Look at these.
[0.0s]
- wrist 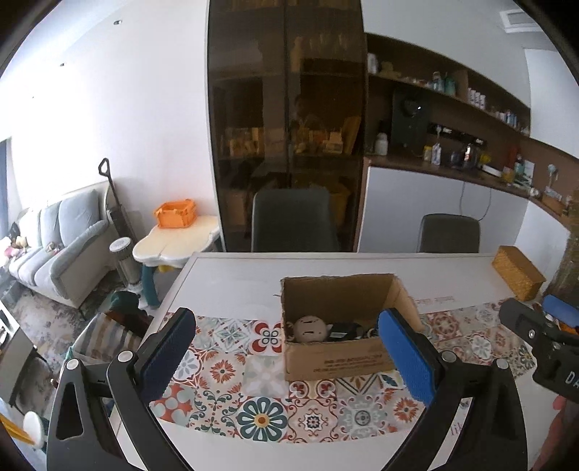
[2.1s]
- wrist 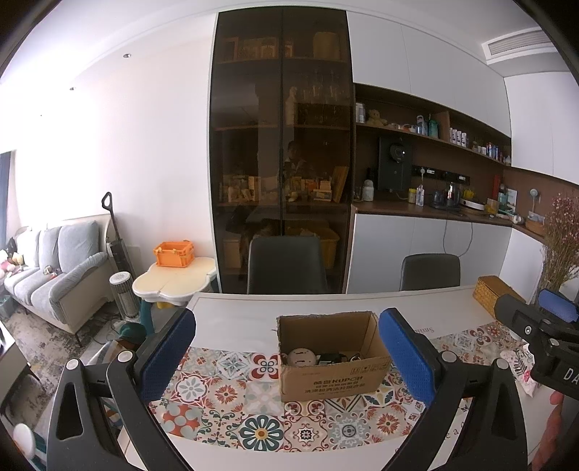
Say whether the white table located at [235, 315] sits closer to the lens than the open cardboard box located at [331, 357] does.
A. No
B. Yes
A
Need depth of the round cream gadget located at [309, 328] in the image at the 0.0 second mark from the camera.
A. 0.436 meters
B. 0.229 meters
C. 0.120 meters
A
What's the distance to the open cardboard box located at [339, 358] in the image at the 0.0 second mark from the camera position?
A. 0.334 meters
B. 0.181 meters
A
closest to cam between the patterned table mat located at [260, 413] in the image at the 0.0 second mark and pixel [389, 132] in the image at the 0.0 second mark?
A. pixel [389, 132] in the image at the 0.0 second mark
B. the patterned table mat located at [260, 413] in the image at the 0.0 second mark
B
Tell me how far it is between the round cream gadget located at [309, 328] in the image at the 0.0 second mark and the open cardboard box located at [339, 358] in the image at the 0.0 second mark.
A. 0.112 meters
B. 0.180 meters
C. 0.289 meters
A
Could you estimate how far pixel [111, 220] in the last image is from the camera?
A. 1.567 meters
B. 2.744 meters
A
